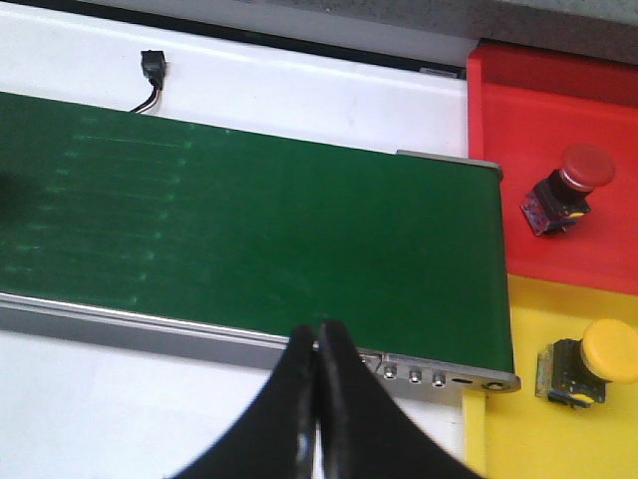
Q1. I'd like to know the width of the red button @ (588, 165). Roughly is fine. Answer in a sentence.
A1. A grasp on the red button @ (588, 165) requires a jaw opening of about 4 cm.

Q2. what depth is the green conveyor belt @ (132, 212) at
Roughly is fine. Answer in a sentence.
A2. From the viewpoint of this photo, the green conveyor belt @ (132, 212) is 31 cm away.

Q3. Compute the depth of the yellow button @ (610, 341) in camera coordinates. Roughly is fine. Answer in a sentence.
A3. Looking through the camera, the yellow button @ (610, 341) is about 29 cm away.

